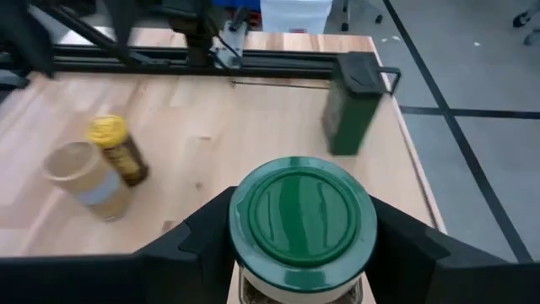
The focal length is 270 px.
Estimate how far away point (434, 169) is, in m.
1.476
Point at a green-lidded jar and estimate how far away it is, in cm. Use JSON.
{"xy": [304, 221], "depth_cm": 7.8}
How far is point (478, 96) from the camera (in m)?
1.848
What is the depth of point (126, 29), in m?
0.211
